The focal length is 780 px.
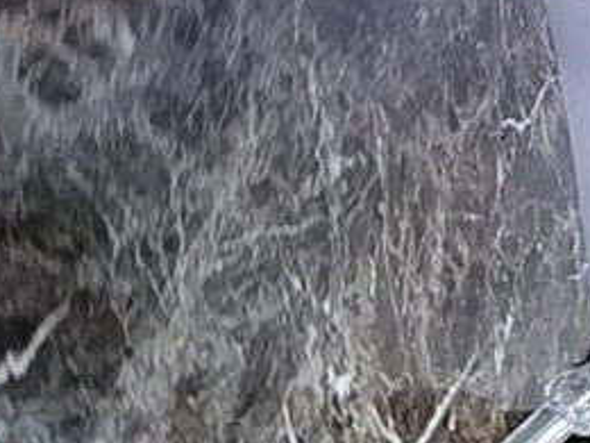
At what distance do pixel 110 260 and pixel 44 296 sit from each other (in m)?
0.023

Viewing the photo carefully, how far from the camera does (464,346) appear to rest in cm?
38.8

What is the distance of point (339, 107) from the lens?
0.972ft

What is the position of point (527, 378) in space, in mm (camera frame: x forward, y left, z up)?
(484, -152, -99)

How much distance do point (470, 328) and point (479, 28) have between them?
0.185 meters

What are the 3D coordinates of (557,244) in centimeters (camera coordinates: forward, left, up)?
(57.6, -20.1, -1.5)

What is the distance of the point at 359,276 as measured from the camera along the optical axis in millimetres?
299

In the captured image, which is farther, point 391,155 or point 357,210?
point 391,155

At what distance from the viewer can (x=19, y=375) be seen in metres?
0.162

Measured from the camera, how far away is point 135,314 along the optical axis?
0.195 meters

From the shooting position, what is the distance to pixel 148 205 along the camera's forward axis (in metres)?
0.204

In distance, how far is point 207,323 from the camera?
0.219 m

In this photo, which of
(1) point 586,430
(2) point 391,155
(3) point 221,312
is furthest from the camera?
(2) point 391,155

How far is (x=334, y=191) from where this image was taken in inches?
11.30

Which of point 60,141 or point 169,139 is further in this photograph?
point 169,139

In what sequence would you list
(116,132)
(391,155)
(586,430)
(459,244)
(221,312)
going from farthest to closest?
(459,244) > (391,155) > (221,312) > (116,132) > (586,430)

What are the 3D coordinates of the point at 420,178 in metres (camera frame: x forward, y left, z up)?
(0.355, -0.058, 0.020)

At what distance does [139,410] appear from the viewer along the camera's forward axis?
19.4cm

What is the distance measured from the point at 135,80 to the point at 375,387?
162mm

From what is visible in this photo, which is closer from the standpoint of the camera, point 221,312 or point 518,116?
point 221,312

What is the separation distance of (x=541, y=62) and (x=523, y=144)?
0.112 meters

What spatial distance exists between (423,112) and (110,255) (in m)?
0.215

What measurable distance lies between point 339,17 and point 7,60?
166 mm
